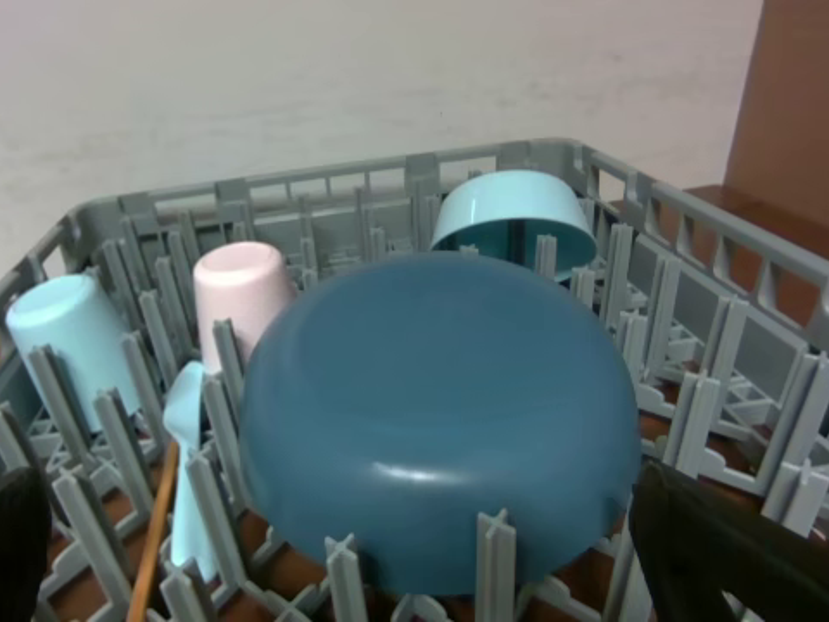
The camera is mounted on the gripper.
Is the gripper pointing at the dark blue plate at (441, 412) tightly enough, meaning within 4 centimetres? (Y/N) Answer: N
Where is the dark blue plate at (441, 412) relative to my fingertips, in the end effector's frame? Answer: right 3.7 centimetres, down 5.8 centimetres and forward 11.3 centimetres
